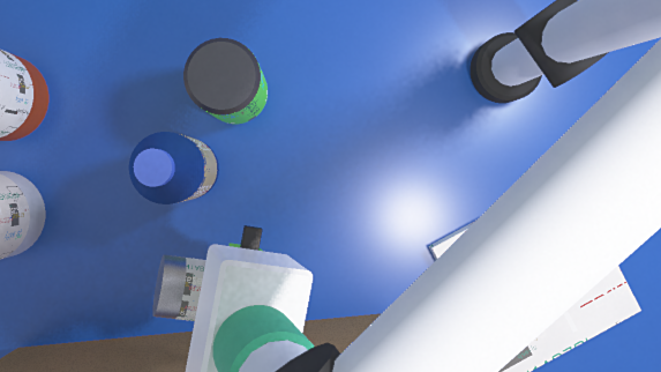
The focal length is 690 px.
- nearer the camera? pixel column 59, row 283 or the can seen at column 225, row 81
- The can seen at column 225, row 81.
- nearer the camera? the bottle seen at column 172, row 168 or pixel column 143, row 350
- The bottle seen at column 172, row 168.
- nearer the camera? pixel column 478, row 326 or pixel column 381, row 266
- Pixel column 478, row 326.
